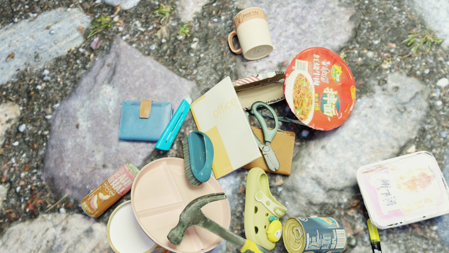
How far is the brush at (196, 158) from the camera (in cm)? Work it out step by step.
Opposite edges: (197, 130), (197, 185)
Actual size parallel to the image plane ≈ 12.8 cm
Size in the image = 185 - 130 = 55 px
Focal length ≈ 320 px
Depth = focal length × actual size / size in the image = 320 × 12.8 / 55 = 74.5 cm
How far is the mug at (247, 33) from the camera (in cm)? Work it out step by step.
Opposite edges: (250, 7), (250, 60)
Actual size parallel to the image plane ≈ 13.7 cm
Size in the image = 60 - 7 = 53 px
Depth = focal length × actual size / size in the image = 320 × 13.7 / 53 = 82.7 cm
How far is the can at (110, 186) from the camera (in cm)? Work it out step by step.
Opposite edges: (85, 212), (137, 168)
Actual size parallel to the image plane ≈ 16.6 cm
Size in the image = √((137 - 85)² + (212 - 168)²) = 68 px
Depth = focal length × actual size / size in the image = 320 × 16.6 / 68 = 78.1 cm
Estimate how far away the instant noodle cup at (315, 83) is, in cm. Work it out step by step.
Opposite edges: (319, 46), (319, 130)
Actual size parallel to the image plane ≈ 19.6 cm
Size in the image = 130 - 46 = 84 px
Depth = focal length × actual size / size in the image = 320 × 19.6 / 84 = 74.7 cm
